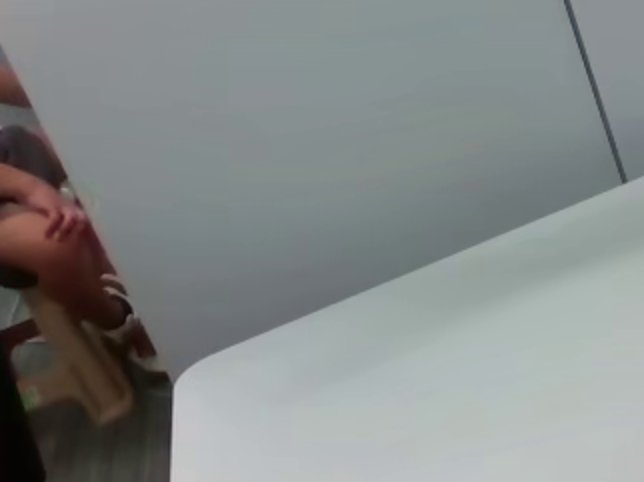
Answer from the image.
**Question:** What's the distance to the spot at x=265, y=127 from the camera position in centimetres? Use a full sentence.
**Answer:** The camera's distance to the spot at x=265, y=127 comes out to 89.6 centimeters.

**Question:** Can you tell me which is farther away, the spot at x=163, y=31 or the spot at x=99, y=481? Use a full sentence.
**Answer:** Of the spot at x=163, y=31 and the spot at x=99, y=481, the more remote from the camera is the spot at x=99, y=481.

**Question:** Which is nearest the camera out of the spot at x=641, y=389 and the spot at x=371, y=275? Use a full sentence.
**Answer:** From the camera's viewpoint, the closer of the spot at x=641, y=389 and the spot at x=371, y=275 is the spot at x=641, y=389.

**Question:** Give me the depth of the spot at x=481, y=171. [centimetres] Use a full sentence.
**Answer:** Seen from the camera, the spot at x=481, y=171 lies at a depth of 91.2 centimeters.

